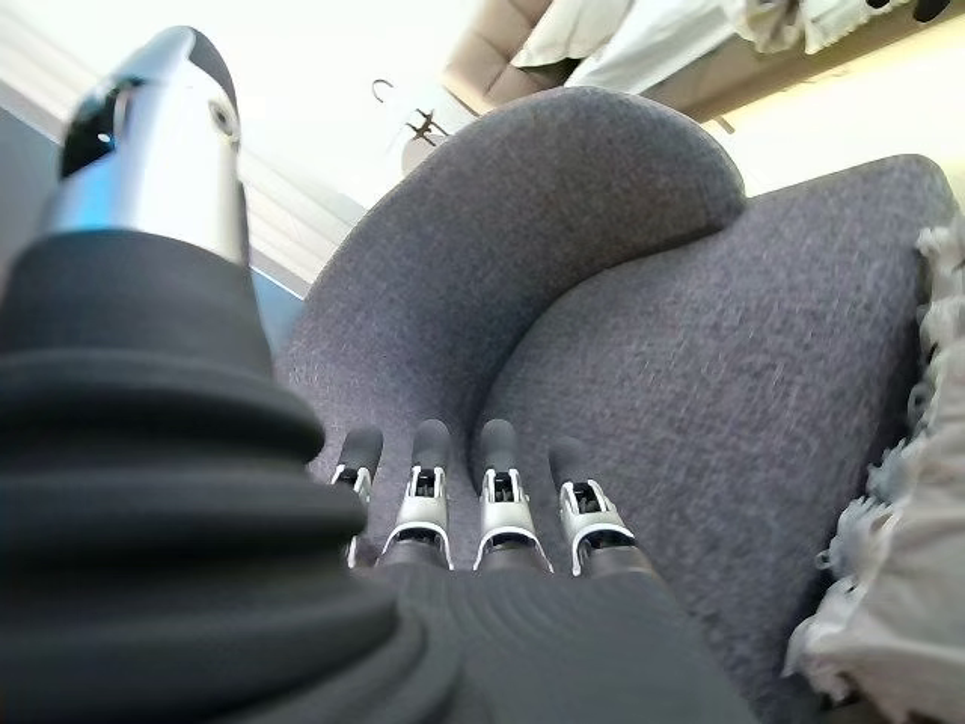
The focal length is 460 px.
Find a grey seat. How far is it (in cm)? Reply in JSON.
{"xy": [575, 272], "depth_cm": 83.6}
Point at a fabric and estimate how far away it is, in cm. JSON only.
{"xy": [575, 29], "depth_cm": 176.4}
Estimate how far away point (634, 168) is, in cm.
64.0
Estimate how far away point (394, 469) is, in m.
0.61
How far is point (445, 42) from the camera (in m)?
1.85
